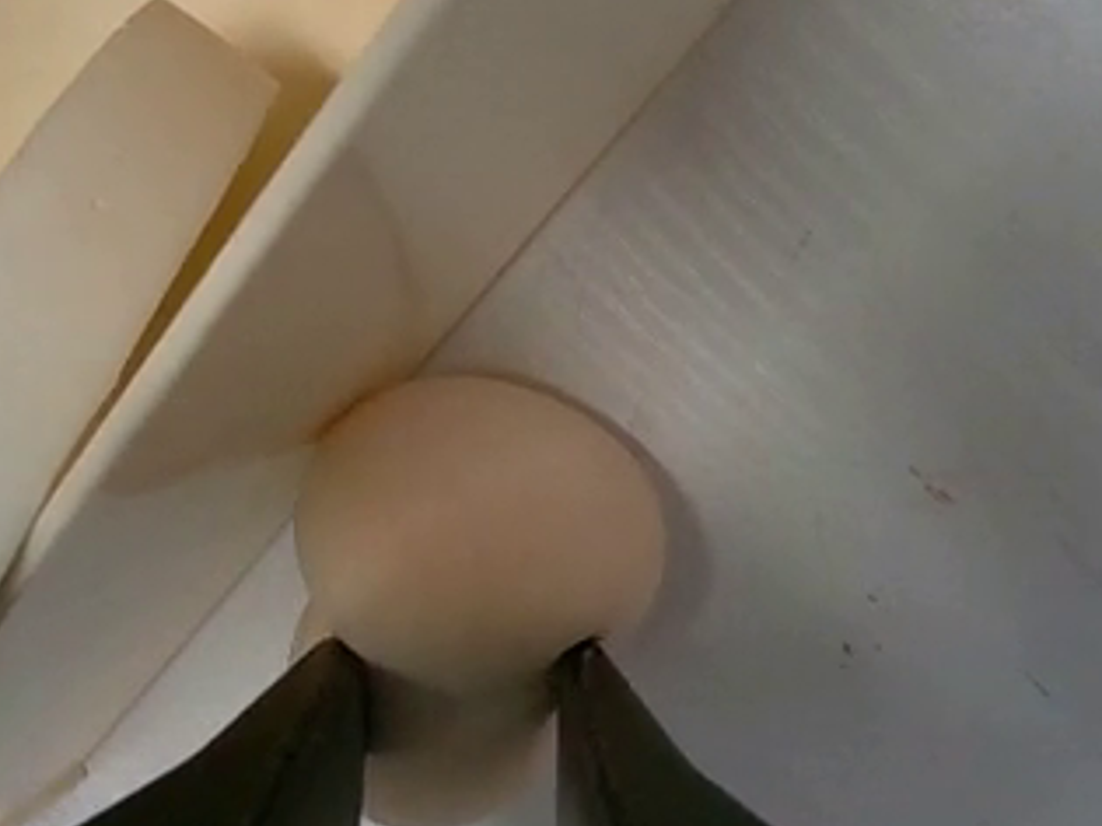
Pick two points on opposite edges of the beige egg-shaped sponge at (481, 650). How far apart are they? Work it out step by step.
Physical size ≈ 5.1 cm
Edge pixels: (481, 376), (481, 817)
Size in the image = 817 − 376 = 441 px
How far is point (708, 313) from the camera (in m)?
0.15
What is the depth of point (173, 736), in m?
0.20
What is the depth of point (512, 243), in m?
0.15
